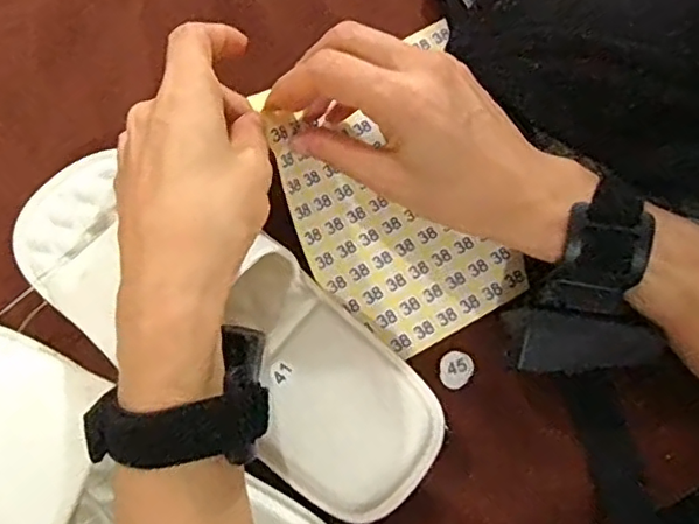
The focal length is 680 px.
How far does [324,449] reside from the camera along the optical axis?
1.076 feet

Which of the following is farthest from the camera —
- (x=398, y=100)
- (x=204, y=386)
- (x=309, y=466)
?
(x=309, y=466)

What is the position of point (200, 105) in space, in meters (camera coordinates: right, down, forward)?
(-0.061, -0.064, 0.272)

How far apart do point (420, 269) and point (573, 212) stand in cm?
8.5

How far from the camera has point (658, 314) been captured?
1.072 feet

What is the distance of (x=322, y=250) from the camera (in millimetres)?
357

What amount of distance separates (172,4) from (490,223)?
0.23m

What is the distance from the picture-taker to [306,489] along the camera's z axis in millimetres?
326

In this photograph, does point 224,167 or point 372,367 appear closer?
point 224,167

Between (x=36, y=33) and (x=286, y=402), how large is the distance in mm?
257

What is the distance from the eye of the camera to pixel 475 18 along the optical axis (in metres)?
0.38

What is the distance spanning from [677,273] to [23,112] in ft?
1.15

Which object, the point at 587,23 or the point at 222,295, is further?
the point at 587,23

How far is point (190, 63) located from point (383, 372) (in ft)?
0.56

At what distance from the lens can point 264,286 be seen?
1.140ft

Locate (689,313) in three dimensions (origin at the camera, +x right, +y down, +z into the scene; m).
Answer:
(0.152, 0.023, 0.318)

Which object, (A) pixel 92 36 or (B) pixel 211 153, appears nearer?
(B) pixel 211 153

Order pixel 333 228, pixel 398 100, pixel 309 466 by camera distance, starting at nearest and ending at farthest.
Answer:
pixel 398 100
pixel 309 466
pixel 333 228

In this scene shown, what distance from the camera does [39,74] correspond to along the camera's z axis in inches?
14.80

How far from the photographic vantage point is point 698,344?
324mm

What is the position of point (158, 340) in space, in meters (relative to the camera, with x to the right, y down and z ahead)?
(-0.070, 0.029, 0.246)

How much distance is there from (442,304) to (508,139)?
92 mm

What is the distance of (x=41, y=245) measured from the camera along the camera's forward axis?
33.7cm
